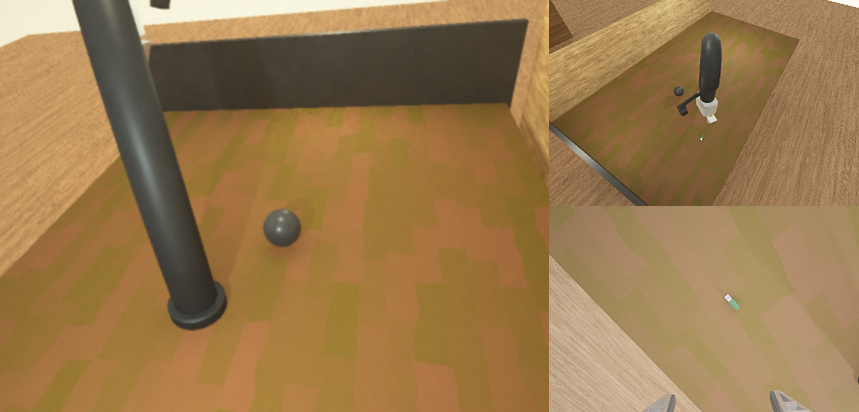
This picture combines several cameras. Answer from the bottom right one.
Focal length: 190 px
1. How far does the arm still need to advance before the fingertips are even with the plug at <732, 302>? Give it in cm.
24.4 cm.
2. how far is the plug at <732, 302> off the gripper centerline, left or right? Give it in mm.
Right by 23 mm.
